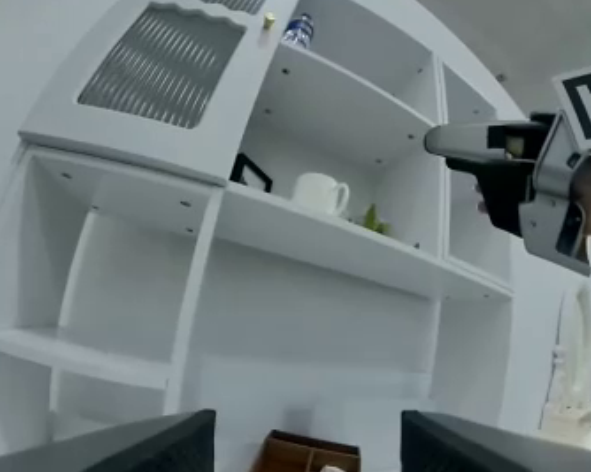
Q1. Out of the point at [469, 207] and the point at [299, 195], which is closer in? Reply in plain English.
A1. The point at [299, 195] sits closer.

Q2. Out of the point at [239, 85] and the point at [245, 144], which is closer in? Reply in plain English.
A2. The point at [239, 85] sits closer.

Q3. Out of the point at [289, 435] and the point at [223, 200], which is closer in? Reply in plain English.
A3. The point at [223, 200] sits closer.

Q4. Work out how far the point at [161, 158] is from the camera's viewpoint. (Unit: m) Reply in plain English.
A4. Roughly 0.31 meters from the viewpoint.

